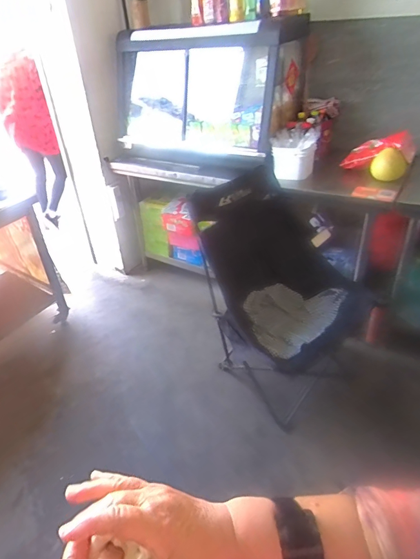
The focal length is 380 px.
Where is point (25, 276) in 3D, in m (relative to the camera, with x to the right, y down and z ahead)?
(-1.063, -0.016, 2.142)

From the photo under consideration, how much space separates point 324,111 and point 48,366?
1.920m

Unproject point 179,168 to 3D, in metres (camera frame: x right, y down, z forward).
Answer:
(-0.178, -0.637, 2.141)

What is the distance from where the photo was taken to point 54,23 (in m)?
1.884

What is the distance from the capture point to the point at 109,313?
7.530 ft

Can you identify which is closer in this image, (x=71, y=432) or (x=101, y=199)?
(x=71, y=432)

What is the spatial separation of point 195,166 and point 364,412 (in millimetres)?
1467

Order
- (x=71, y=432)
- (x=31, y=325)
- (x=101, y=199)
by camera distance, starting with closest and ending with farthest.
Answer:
(x=71, y=432)
(x=31, y=325)
(x=101, y=199)

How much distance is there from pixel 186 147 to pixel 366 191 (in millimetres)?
938

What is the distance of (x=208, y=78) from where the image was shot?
1732mm

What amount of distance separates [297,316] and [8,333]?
61.03 inches

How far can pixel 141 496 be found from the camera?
0.340 m

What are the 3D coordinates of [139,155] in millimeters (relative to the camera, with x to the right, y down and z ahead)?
(-429, -753, 2240)

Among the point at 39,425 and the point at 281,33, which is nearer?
the point at 281,33

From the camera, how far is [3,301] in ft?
6.786

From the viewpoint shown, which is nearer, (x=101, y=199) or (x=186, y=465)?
(x=186, y=465)

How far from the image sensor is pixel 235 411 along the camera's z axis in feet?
5.212

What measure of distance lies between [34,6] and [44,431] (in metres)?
2.187

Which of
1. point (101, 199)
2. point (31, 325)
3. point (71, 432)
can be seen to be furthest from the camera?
point (101, 199)

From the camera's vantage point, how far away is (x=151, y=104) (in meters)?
2.154

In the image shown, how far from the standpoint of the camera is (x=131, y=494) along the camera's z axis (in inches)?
13.49

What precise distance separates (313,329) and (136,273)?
4.518 feet

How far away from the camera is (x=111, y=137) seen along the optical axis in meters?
2.116
